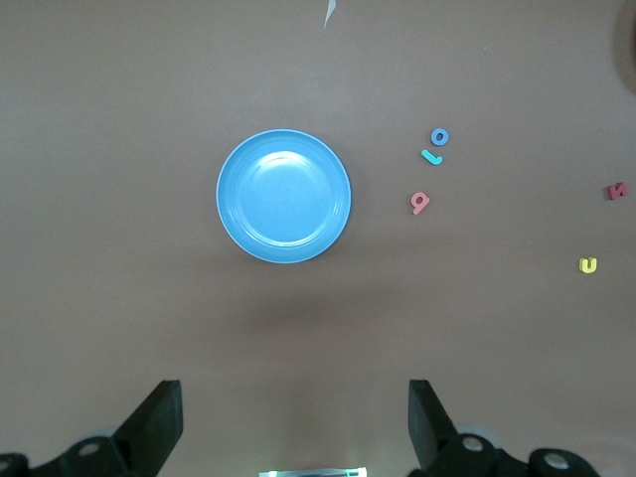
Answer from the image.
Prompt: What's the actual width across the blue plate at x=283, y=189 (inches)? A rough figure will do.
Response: Approx. 8 in.

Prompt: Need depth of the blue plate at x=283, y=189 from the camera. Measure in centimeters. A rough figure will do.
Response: Approx. 58 cm.

